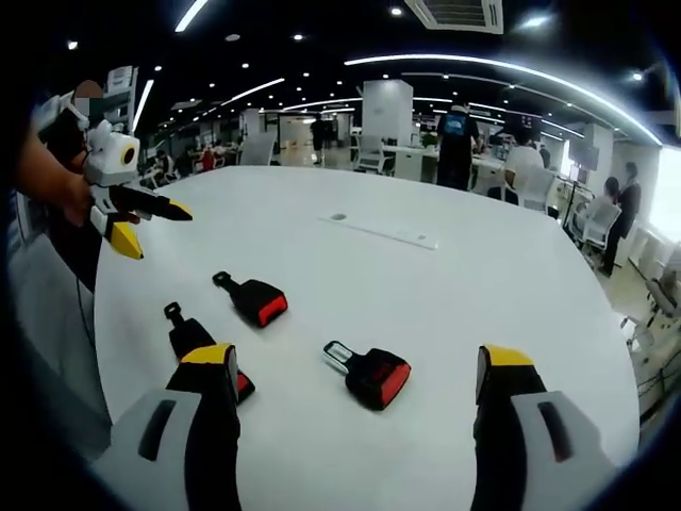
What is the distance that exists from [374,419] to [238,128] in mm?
7405

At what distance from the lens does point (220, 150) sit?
4.213 m

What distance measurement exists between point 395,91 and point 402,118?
26.33 inches

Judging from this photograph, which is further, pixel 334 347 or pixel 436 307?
pixel 436 307

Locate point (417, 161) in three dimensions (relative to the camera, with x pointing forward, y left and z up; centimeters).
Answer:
(263.1, -90.2, 115.8)

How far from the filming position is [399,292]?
34.0 centimetres

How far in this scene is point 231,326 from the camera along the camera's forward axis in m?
0.264

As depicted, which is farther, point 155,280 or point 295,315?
point 155,280

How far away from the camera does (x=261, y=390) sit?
0.190 m

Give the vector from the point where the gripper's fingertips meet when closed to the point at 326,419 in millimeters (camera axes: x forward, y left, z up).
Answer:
(42, 24, -96)

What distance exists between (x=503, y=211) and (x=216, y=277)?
100.9 centimetres

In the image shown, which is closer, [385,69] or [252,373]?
[252,373]

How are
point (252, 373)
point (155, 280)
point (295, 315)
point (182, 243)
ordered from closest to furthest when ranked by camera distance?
point (252, 373), point (295, 315), point (155, 280), point (182, 243)

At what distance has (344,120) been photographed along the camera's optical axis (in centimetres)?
560.2

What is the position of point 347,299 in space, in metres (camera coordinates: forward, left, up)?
(0.325, 0.000, -0.070)

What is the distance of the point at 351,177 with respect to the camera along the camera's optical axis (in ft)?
3.681

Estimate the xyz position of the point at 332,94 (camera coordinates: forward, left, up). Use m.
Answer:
(5.527, 0.436, 4.685)

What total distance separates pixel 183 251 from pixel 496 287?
668 mm

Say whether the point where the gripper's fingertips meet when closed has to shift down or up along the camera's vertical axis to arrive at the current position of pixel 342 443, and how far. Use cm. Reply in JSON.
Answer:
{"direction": "down", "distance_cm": 10.8}

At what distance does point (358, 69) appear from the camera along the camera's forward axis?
4.201 m

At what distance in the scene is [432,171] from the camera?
2644 mm

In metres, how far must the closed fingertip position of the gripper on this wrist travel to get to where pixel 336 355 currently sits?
0.118

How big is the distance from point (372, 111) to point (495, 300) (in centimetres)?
506.7

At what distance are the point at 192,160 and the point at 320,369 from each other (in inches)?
232.46

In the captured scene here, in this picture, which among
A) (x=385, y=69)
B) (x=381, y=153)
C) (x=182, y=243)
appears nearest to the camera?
(x=182, y=243)

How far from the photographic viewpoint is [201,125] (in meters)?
4.929

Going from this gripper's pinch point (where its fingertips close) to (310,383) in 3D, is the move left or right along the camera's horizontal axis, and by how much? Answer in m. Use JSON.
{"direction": "left", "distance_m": 0.042}
